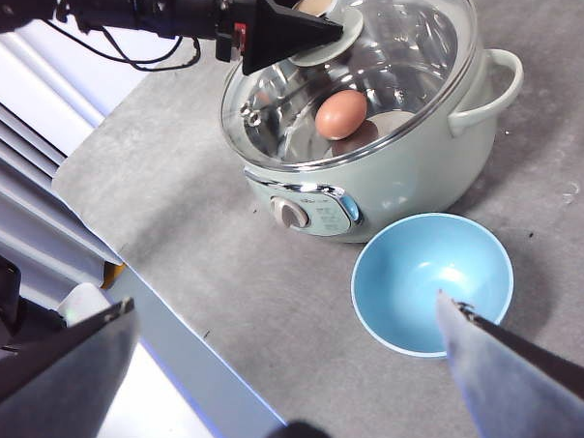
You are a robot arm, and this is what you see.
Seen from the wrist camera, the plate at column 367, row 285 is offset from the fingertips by 6.6cm to the right.
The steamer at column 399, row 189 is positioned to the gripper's right.
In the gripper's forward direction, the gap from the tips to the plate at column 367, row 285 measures 21.8cm.
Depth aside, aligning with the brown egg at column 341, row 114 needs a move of 5.1cm to the right and 1.8cm up.
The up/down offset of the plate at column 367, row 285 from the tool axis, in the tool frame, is 11.3cm down.
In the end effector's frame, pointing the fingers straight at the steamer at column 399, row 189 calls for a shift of 8.8cm to the right and 2.8cm down.
